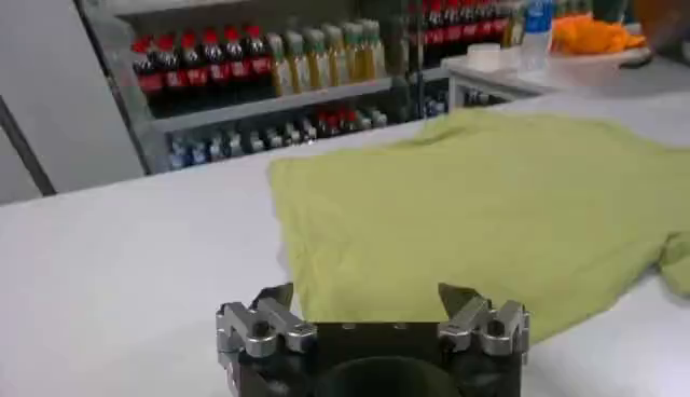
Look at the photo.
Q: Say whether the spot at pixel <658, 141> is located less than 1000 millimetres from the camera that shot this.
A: yes
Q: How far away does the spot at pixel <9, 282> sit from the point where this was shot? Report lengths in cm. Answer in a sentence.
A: In this image, the depth of the spot at pixel <9, 282> is roughly 38.3 centimetres.
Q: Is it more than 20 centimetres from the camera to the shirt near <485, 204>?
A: yes
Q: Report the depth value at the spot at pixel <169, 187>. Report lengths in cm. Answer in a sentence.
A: The camera sees the spot at pixel <169, 187> at a depth of 55.0 centimetres.
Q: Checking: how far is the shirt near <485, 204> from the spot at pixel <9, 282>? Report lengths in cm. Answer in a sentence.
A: In the real scene, the shirt near <485, 204> and the spot at pixel <9, 282> are separated by 52.9 centimetres, point to point.
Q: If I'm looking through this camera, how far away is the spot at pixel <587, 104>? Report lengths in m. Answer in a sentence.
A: The distance between the lens and the spot at pixel <587, 104> is 0.674 metres.
